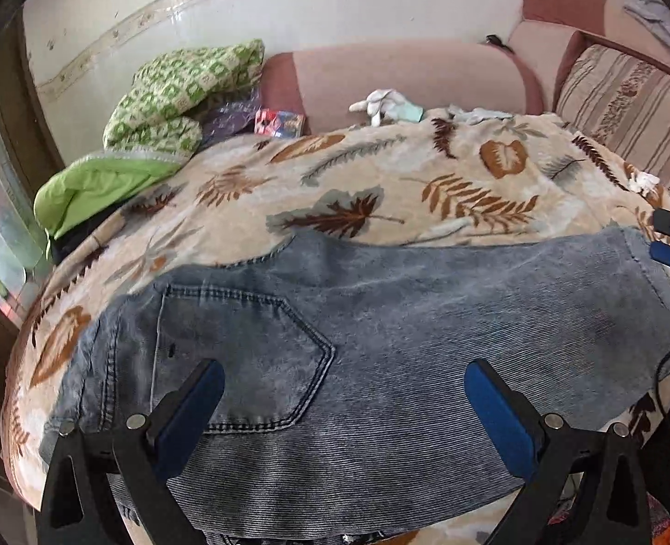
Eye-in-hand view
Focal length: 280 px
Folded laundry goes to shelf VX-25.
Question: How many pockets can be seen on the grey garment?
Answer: One pocket can be seen.

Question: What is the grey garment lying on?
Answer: A beige blanket with a leaf print

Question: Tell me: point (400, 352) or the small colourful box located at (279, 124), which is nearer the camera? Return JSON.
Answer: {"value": "point (400, 352)"}

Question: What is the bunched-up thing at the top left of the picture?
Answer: It is a green and white patterned quilt or blanket.

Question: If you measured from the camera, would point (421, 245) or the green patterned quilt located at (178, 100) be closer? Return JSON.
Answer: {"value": "point (421, 245)"}

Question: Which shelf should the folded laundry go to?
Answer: Shelf VX-25

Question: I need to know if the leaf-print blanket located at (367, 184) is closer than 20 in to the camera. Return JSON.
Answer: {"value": true}

